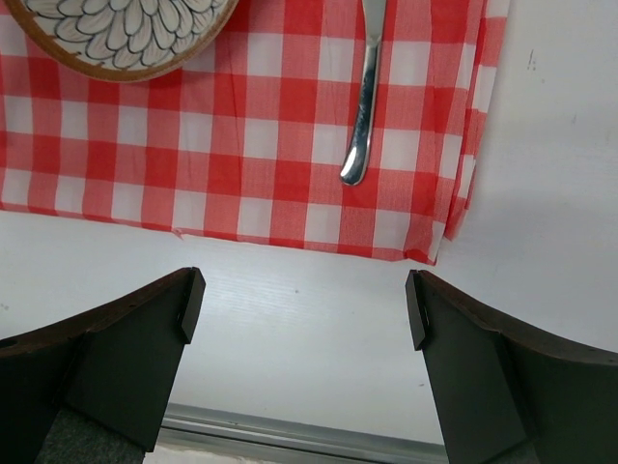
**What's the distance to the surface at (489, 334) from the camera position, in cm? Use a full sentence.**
The surface at (489, 334) sits 8.3 centimetres from the camera.

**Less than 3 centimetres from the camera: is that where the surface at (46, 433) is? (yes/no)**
No.

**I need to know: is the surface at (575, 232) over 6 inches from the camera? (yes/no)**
Yes.

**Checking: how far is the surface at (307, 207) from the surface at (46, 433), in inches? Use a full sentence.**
In the real scene, the surface at (307, 207) and the surface at (46, 433) are separated by 9.9 inches, point to point.

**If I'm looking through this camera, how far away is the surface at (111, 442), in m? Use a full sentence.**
The surface at (111, 442) sits 0.091 metres from the camera.

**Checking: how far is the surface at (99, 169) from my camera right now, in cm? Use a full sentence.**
The distance from the camera to the surface at (99, 169) is 32.6 centimetres.

